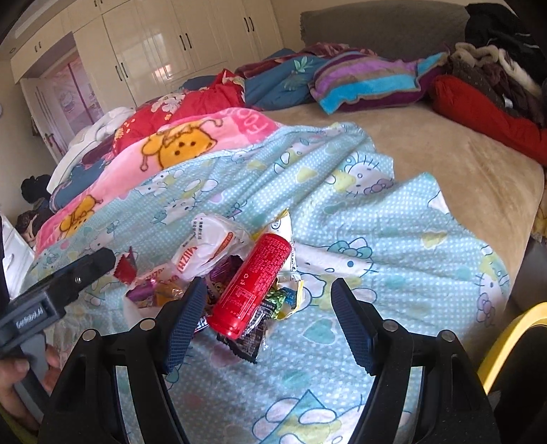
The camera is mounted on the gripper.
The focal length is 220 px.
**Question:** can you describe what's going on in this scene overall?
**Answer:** black gripper fingers are reaching over a bed covered with a light blue cartoon-print sheet, where a red cylinder sits on a small pile of crumpled wrappers. blankets, a cushion and some clothes are heaped at the far side of the bed, with cream cupboards behind. part of someone's hand shows at the left edge, and a yellow-rimmed dark round thing is at the bottom right.

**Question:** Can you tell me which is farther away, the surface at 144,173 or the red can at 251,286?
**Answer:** The surface at 144,173.

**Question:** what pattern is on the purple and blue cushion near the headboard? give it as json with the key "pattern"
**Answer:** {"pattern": "stripes"}

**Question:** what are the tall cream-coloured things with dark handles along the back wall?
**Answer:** cupboard or wardrobe doors

